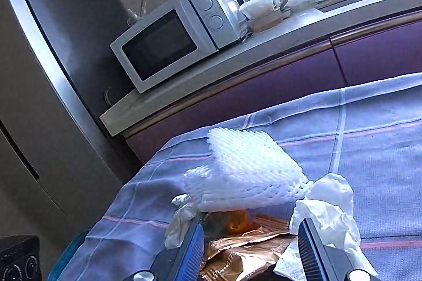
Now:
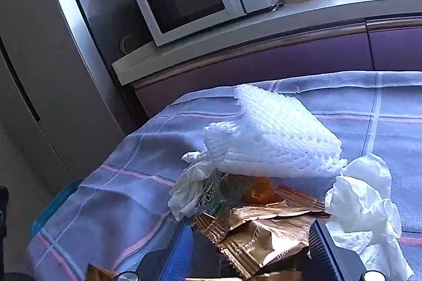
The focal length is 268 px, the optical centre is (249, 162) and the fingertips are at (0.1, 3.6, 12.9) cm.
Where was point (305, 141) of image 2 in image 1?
[267, 174]
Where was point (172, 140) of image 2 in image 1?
[163, 185]
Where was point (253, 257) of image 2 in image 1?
[227, 279]
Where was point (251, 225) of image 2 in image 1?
[225, 253]
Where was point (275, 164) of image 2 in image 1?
[246, 198]
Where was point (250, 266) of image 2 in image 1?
out of view
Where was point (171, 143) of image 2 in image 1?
[162, 189]
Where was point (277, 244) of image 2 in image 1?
[247, 266]
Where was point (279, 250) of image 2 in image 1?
[248, 271]
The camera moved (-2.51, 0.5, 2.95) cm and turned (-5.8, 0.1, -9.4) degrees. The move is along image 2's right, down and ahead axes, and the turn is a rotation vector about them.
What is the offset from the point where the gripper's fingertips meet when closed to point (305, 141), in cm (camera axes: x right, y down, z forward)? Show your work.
Match in image 1: (267, 174)
Lens distortion: small
Without the rotation = (267, 174) rotated by (5.8, -0.1, 9.4) degrees = (267, 150)
Shift in x = 267 - 305 = -38 px
Pixels from centre = 267 - 249 = 18 px
Depth = (focal length * move right - pixels from centre * move ahead) / shift = (268 * (-2.51) - 18 * 2.95) / (-38) = (-672.68 - 53.1) / (-38) = -725.78 / (-38) = 19.1 cm
Right of the camera: about 4.1 cm
Down from the camera: about -1.6 cm
Offset = (right, down, depth) - fingertips = (4.1, -1.6, 19.1) - (0.1, 3.6, 12.9) = (4.0, -5.2, 6.2) cm
Between the fingers? no
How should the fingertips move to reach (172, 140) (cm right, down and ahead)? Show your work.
Match in image 1: (163, 185)
Lens distortion: too large to triangulate
Depth: about 35.4 cm
Right of the camera: about -10.5 cm
Down from the camera: about -3.1 cm
Offset = (right, down, depth) - fingertips = (-10.5, -3.1, 35.4) - (0.1, 3.6, 12.9) = (-10.6, -6.7, 22.5) cm
Between the fingers? no
